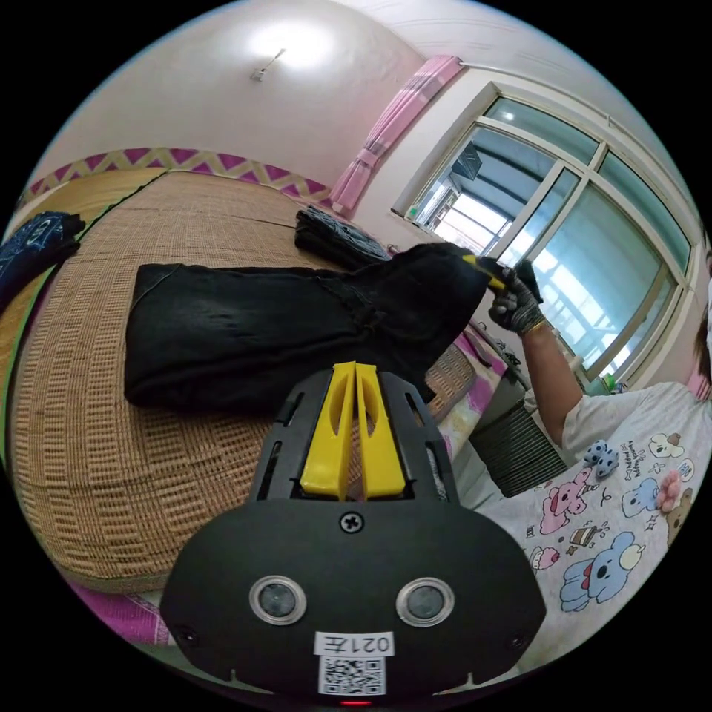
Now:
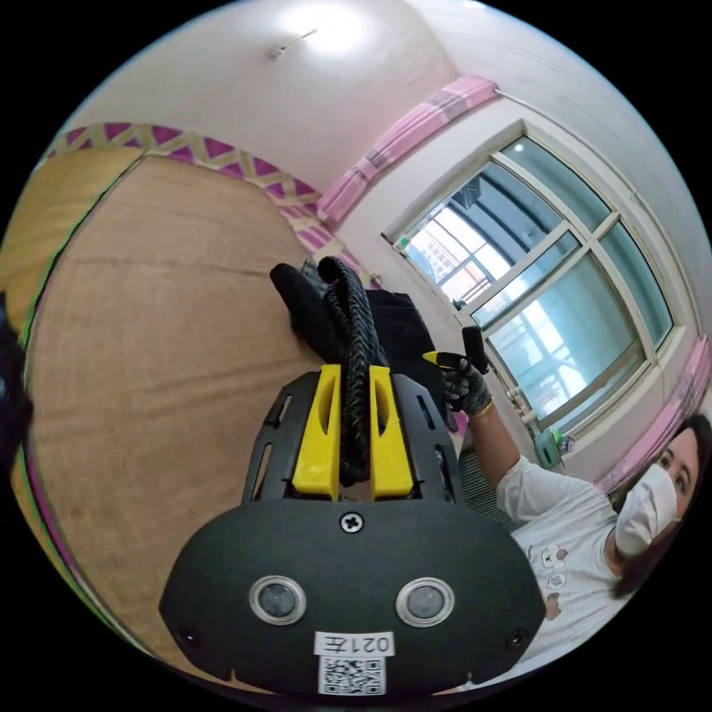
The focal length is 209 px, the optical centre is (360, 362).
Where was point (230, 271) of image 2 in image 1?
[249, 219]
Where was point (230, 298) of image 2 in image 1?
[247, 228]
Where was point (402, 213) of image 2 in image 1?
[407, 188]
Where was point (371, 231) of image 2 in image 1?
[382, 209]
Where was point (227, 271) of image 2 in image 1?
[246, 218]
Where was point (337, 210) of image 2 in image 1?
[348, 198]
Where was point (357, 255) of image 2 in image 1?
[372, 233]
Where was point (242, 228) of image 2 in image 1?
[259, 204]
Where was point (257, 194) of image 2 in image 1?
[273, 192]
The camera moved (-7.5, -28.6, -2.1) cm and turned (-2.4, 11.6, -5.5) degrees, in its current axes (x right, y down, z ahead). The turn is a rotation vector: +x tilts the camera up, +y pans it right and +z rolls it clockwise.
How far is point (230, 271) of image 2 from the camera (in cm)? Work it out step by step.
Same point in image 1: (249, 219)
Lens distortion: too large to triangulate
Estimated depth ≈ 44.9 cm
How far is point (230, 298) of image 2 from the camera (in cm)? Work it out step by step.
Same point in image 1: (247, 228)
Lens distortion: too large to triangulate
Estimated depth ≈ 40.4 cm
